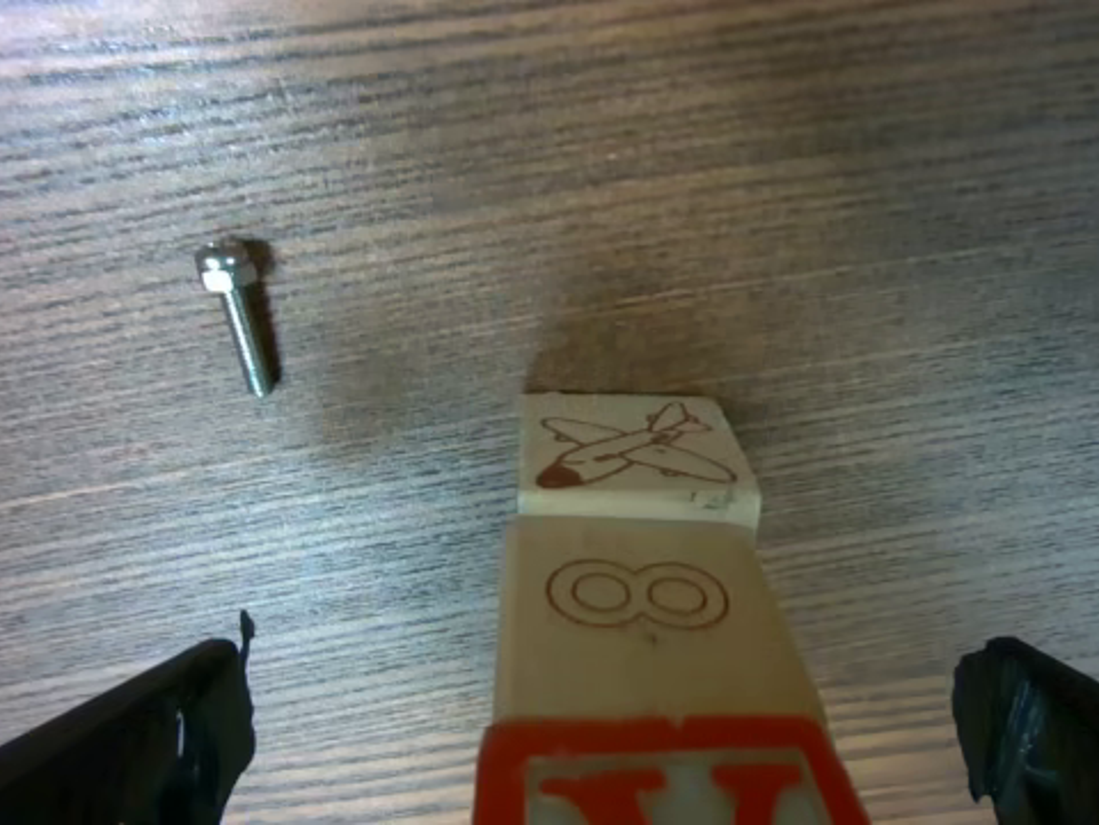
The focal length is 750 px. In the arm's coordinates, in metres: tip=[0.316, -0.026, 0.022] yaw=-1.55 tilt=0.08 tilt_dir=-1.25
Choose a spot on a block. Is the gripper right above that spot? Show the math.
Block: at (628, 457)
Spot straight below the gripper: (596, 524)
Gap right in the picture ≈ 0.003 m
Gap up in the picture ≈ 0.024 m
Picture right, in the arm's axes = (cos(yaw), sin(yaw)) = (cos(-1.55), sin(-1.55)) = (0.021, -1.000)
Picture up, in the arm's axes = (-sin(yaw), cos(yaw)) = (1.000, 0.021)
Move = gap right × picture right + gap up × picture up = 0.003 × (0.021, -1.000) + 0.024 × (1.000, 0.021) = (0.024, -0.002) m
New position = tip + move = (0.316, -0.026) + (0.024, -0.002) = (0.340, -0.028) m
Distance to move = √(0.024² + (-0.002)²) = 0.024 m
Lined up (within 0.02 m)? 0.024 ≥ 0.02, so no
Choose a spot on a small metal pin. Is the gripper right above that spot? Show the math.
Small metal pin: at (227, 266)
Spot straight below the gripper: (596, 524)
Gap right in the picture ≈ -0.049 m
Gap up in the picture ≈ 0.047 m
Picture right, in the arm's axes = (cos(yaw), sin(yaw)) = (cos(-1.55), sin(-1.55)) = (0.021, -1.000)
Picture up, in the arm's axes = (-sin(yaw), cos(yaw)) = (1.000, 0.021)
Move = gap right × picture right + gap up × picture up = -0.049 × (0.021, -1.000) + 0.047 × (1.000, 0.021) = (0.046, 0.050) m
New position = tip + move = (0.316, -0.026) + (0.046, 0.050) = (0.362, 0.024) m
Distance to move = √(0.046² + 0.050²) = 0.068 m
Lined up (within 0.02 m)? 0.068 ≥ 0.02, so no
